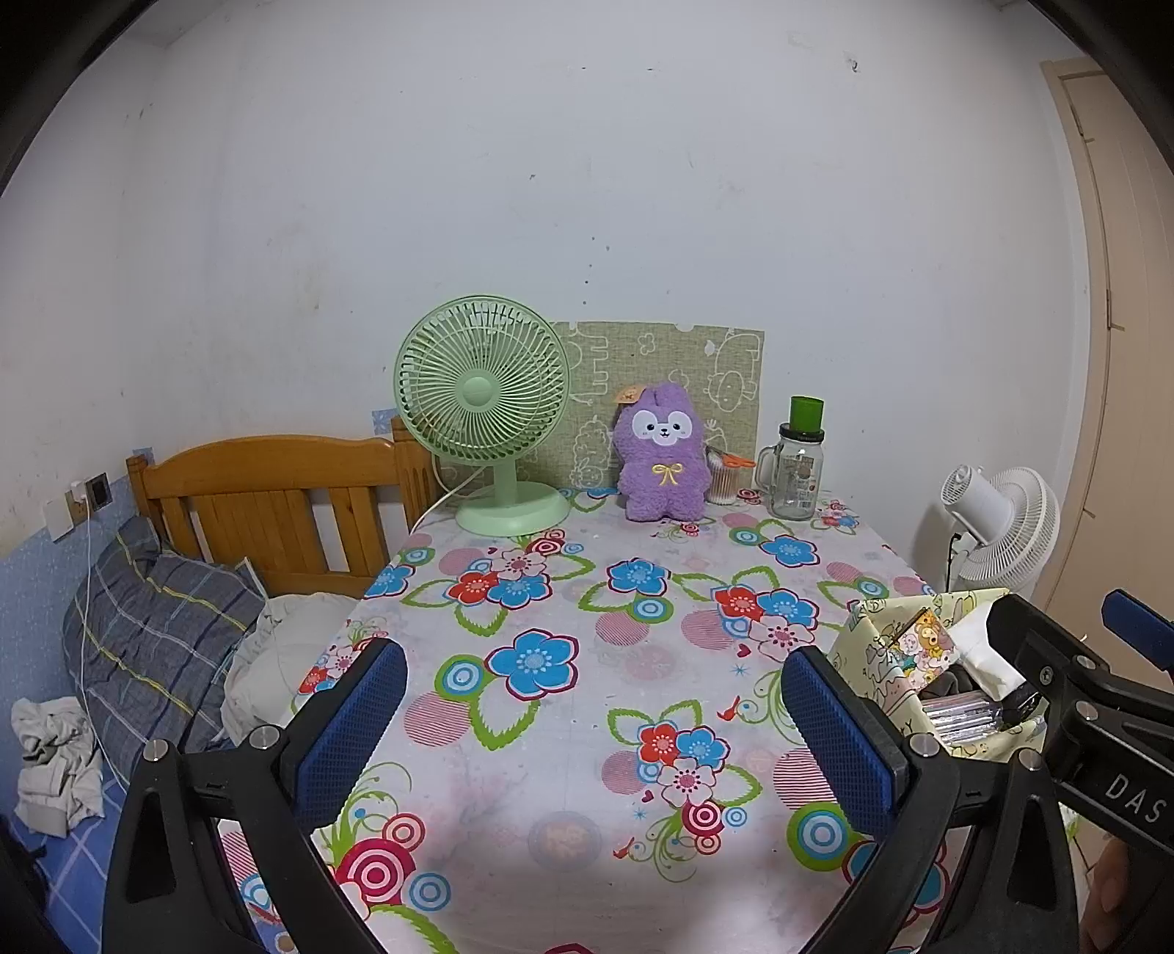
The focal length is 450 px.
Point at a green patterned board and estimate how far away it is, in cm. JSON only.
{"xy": [734, 379], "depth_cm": 71.9}
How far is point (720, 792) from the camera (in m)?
0.261
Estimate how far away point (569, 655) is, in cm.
40.2
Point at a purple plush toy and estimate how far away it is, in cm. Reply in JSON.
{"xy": [665, 459], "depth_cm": 64.7}
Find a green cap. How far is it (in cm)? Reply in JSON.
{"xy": [806, 414], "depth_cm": 60.4}
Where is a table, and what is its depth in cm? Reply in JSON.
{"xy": [588, 573], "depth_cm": 53.4}
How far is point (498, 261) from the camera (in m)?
0.639
